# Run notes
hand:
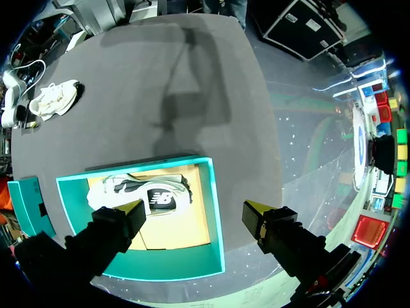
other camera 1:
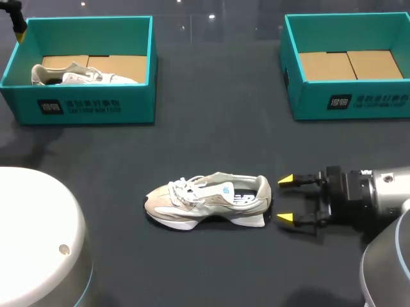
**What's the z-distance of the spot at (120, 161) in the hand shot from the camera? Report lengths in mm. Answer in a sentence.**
The distance from the camera to the spot at (120, 161) in the hand shot is 336 millimetres.

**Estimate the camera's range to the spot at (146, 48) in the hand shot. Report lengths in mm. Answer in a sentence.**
From where the picture was taken, the spot at (146, 48) in the hand shot is about 336 millimetres away.

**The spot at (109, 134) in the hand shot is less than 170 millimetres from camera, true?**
no

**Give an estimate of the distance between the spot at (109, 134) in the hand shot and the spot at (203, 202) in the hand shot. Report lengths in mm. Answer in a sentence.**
The distance from the spot at (109, 134) in the hand shot to the spot at (203, 202) in the hand shot is 339 millimetres.

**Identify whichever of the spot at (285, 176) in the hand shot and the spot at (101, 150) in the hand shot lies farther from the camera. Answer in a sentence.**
Comparing the spot at (101, 150) in the hand shot and the spot at (285, 176) in the hand shot, the more distant object is the spot at (285, 176) in the hand shot.

